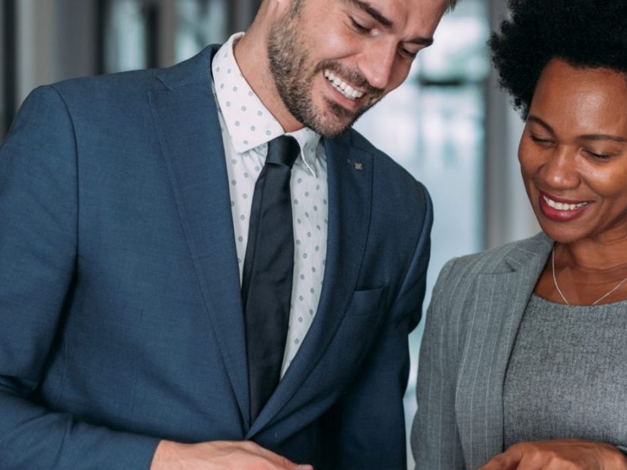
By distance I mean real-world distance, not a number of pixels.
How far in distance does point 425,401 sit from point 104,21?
3.68 metres

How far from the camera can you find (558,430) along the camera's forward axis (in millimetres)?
1701

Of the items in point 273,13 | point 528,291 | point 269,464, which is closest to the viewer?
point 269,464

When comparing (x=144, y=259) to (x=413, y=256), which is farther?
(x=413, y=256)

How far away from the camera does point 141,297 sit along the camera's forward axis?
1395mm

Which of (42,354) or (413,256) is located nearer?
(42,354)

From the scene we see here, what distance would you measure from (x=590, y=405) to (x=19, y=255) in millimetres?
826

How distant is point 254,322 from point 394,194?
1.17 ft

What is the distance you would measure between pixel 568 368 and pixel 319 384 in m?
0.42

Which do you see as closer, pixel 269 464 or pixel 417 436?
pixel 269 464

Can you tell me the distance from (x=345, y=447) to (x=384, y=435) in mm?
60

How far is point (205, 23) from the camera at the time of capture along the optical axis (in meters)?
7.65

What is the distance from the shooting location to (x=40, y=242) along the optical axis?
4.47ft

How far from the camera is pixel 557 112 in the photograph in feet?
5.77

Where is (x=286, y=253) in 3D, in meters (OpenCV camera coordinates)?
(-0.03, 0.02, 1.51)

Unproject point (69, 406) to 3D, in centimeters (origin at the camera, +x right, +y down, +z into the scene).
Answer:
(-29, 20, 143)

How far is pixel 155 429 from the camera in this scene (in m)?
1.39

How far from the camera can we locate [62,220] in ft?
4.52

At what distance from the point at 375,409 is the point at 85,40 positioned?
3634 mm

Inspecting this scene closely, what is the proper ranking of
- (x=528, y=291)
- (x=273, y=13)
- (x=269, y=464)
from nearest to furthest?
(x=269, y=464)
(x=273, y=13)
(x=528, y=291)

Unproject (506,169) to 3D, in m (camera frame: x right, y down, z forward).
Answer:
(1.71, -0.58, 10.50)

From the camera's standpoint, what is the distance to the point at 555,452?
1.43m

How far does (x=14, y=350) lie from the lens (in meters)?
1.33
